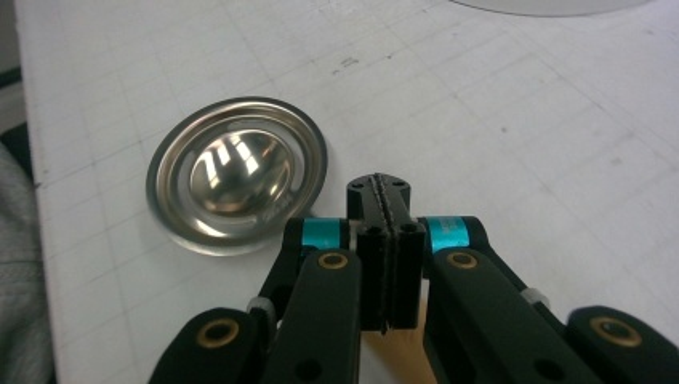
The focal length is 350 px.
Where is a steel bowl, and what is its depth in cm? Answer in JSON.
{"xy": [239, 165], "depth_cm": 14.9}
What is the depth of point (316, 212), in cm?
14.5
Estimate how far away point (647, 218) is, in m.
0.13
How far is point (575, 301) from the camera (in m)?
0.12
